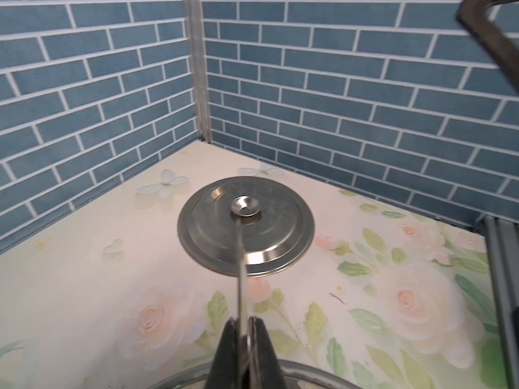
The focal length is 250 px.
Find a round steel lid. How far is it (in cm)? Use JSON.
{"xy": [278, 229], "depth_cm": 45.2}
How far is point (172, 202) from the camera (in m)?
0.532
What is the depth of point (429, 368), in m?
0.300
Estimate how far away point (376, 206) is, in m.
0.517
